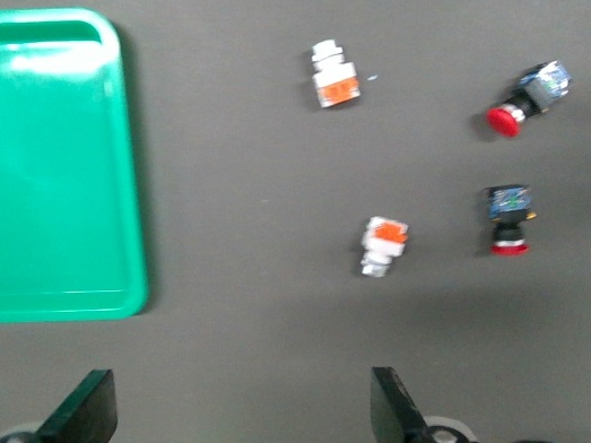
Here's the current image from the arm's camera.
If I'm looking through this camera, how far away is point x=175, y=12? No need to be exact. 0.45 m
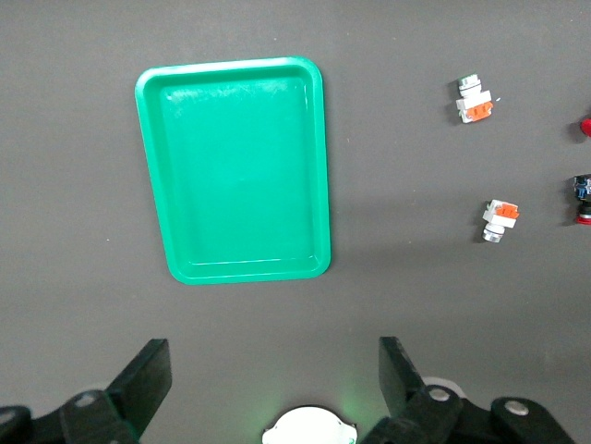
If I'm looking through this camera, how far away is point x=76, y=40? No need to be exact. 0.50 m
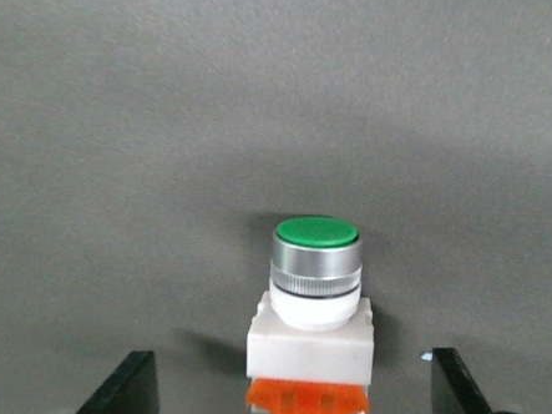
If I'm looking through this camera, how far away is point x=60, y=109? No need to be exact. 0.16 m
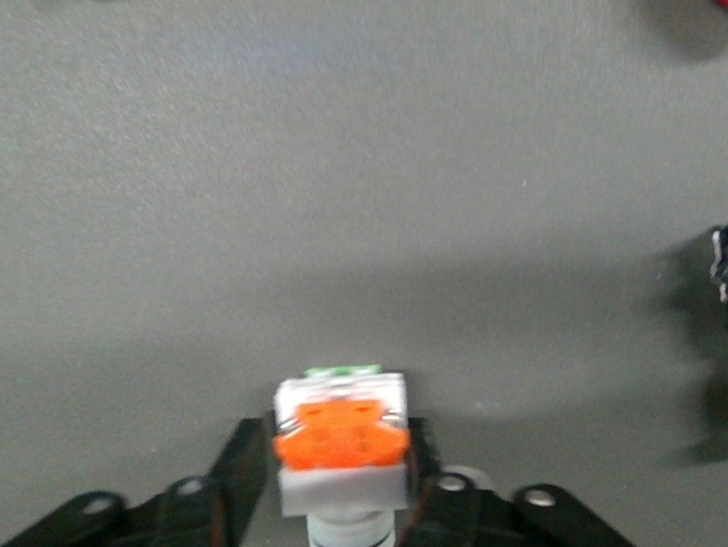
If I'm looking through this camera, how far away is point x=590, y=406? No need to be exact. 0.16 m
